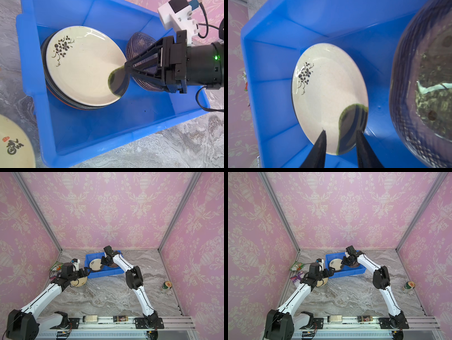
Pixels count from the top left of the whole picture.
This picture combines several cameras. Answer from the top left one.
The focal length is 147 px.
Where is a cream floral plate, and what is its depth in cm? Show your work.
Location: (81, 65)
Edge pixels: (45, 59), (114, 70)
Size in pixels = sqrt((114 - 45)**2 + (70 - 59)**2) = 70 px
True size ~ 12.5 cm
Distance = focal length * true size / size in pixels = 147 * 12.5 / 70 = 26.2 cm
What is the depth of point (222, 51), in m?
0.192
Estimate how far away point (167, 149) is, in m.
0.367
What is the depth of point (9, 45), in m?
0.237
